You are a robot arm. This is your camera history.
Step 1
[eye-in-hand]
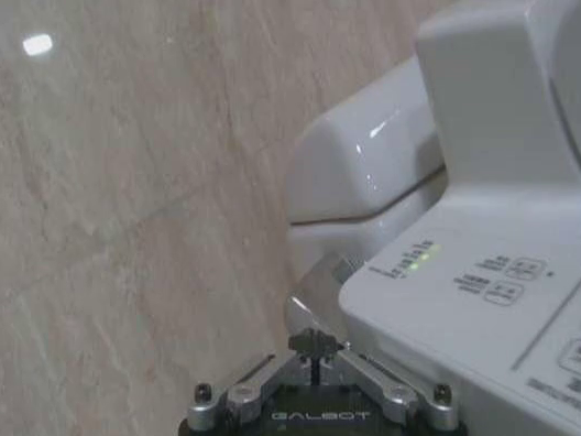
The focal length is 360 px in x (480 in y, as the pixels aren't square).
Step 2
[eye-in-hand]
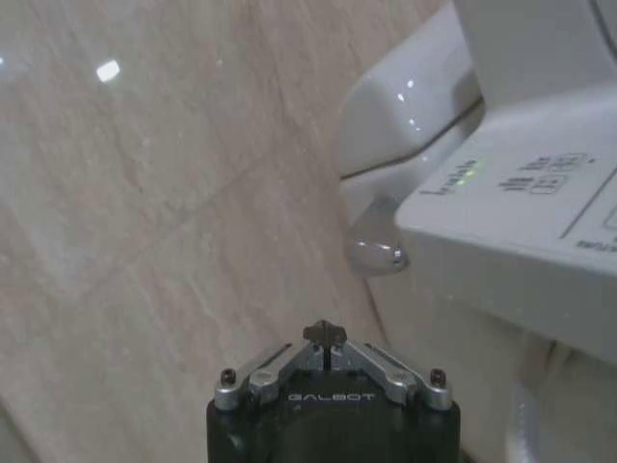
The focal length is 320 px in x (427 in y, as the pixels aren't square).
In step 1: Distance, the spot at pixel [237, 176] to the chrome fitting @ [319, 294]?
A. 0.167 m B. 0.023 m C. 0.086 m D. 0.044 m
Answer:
A.
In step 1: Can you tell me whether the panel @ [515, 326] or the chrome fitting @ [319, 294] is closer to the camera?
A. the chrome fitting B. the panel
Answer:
B.
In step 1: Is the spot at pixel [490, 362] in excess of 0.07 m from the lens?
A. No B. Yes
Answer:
B.
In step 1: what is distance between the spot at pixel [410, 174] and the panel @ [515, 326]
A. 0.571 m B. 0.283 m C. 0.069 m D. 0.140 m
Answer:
D.
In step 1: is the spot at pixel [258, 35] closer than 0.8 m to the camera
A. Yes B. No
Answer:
A.
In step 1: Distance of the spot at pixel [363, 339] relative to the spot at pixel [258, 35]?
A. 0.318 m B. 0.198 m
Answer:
A.
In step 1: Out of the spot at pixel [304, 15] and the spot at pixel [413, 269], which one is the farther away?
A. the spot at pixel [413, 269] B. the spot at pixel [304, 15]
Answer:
B.
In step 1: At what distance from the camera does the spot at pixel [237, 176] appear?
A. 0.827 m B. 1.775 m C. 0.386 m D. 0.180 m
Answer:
C.
